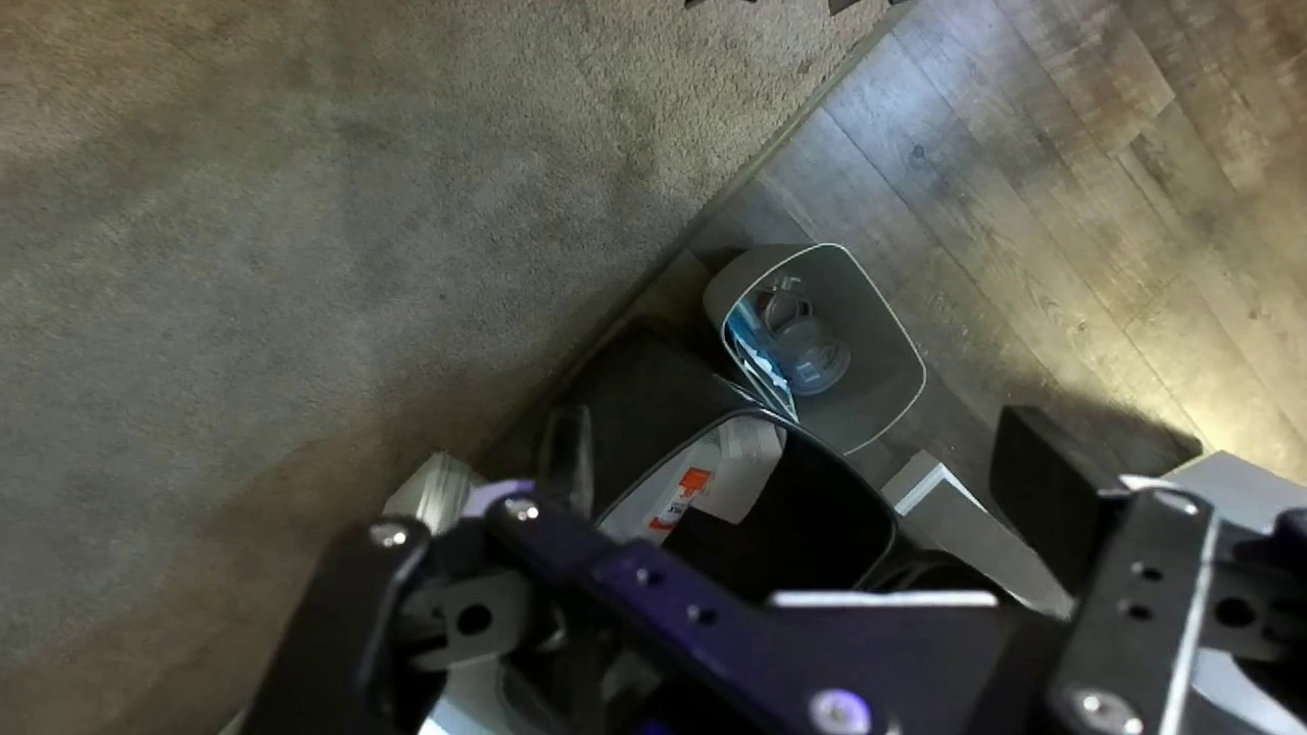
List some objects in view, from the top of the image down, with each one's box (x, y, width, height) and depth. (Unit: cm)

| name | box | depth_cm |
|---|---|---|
| gray trash bin | [703, 243, 223, 211] | 108.7 |
| black trash bin | [562, 326, 335, 275] | 85.8 |

